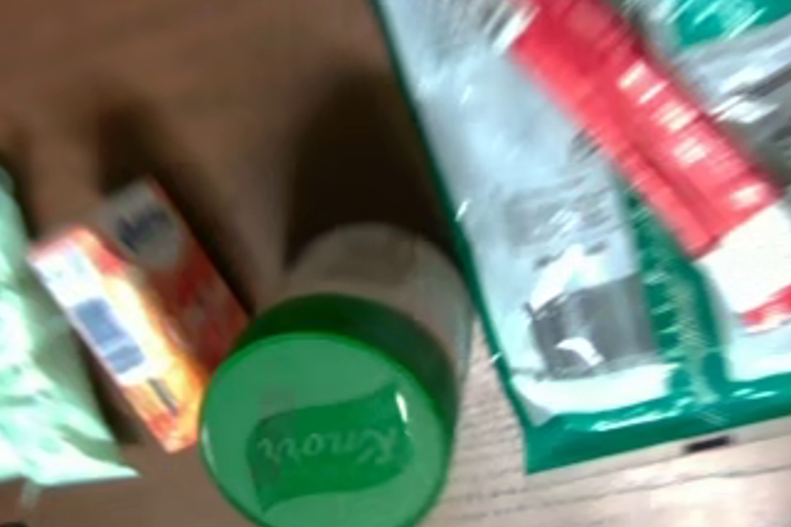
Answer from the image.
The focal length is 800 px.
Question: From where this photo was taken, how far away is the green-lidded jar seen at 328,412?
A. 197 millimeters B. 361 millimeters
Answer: A

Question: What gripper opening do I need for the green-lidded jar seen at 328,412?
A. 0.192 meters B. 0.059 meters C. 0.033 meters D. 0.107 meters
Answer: B

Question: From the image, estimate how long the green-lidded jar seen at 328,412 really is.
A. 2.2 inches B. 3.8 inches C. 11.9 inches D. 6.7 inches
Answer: B

